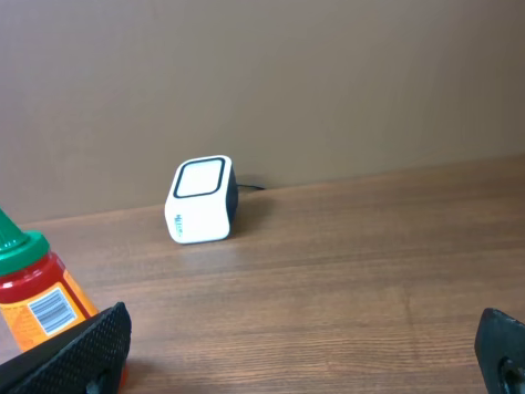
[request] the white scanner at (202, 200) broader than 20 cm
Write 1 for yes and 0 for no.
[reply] 0
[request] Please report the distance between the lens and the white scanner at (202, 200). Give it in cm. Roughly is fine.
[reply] 50
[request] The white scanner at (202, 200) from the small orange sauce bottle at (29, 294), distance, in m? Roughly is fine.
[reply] 0.34
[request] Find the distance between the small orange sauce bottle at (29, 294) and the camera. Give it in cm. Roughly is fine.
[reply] 16
